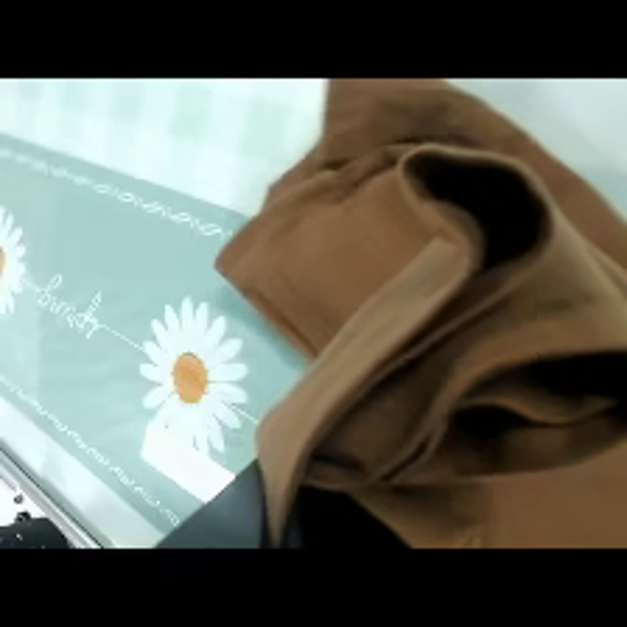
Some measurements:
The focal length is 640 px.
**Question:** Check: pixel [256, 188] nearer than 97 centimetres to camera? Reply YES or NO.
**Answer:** YES

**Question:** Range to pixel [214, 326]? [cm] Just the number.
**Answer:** 49.6

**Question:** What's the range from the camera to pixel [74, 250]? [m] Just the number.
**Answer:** 0.617

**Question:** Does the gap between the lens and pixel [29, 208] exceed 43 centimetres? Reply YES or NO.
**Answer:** YES

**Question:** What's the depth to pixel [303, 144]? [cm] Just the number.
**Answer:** 43.1

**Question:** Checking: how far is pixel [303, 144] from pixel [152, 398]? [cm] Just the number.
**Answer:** 24.9

